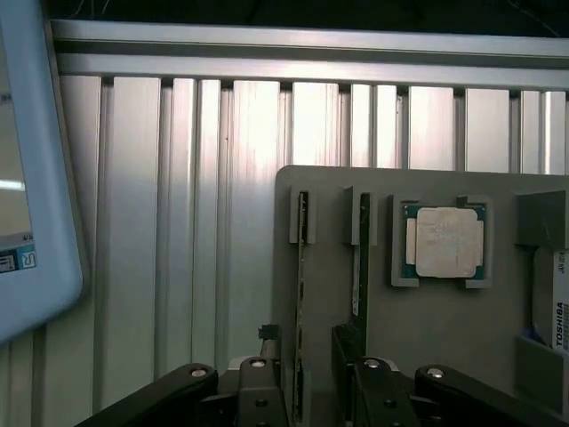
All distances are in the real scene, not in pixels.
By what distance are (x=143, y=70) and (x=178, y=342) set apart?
0.596 ft

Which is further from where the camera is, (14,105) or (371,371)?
(14,105)

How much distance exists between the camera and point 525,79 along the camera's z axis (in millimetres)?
242

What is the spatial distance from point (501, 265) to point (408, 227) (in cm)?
7.3

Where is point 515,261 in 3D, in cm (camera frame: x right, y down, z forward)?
(15.4, 2.9, 23.0)

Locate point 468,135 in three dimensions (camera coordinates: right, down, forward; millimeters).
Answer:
(126, -56, 238)

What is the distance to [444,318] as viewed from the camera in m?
0.227

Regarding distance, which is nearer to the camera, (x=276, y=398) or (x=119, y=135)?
(x=276, y=398)

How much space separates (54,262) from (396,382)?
18.8 centimetres

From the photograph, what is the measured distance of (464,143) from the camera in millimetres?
239

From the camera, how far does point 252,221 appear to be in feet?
0.758

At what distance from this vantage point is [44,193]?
0.195 meters

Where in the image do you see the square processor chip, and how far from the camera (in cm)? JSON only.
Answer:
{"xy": [443, 242], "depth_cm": 21.5}

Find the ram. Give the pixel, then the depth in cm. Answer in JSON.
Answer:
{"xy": [302, 285], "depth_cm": 22.1}

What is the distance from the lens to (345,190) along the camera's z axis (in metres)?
0.228

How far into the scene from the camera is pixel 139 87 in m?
0.232

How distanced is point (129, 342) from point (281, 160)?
0.155 metres

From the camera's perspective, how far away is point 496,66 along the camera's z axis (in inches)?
9.59

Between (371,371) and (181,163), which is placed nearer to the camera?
(371,371)
